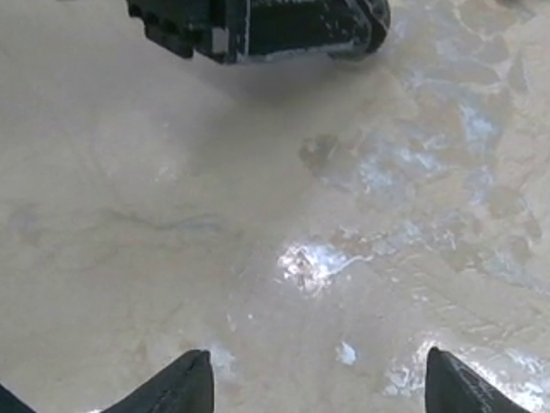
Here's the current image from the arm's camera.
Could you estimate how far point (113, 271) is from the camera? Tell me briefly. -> Point (113, 271) has a depth from the camera of 0.343 metres.
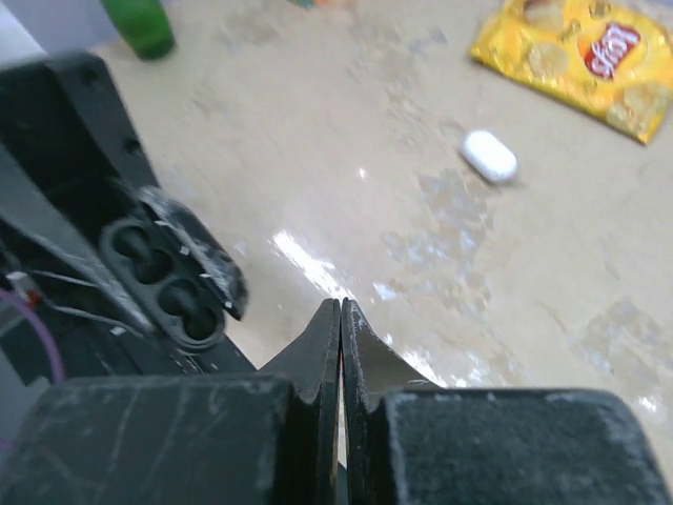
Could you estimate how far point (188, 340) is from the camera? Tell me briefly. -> Point (188, 340) has a depth from the camera of 0.168 metres.
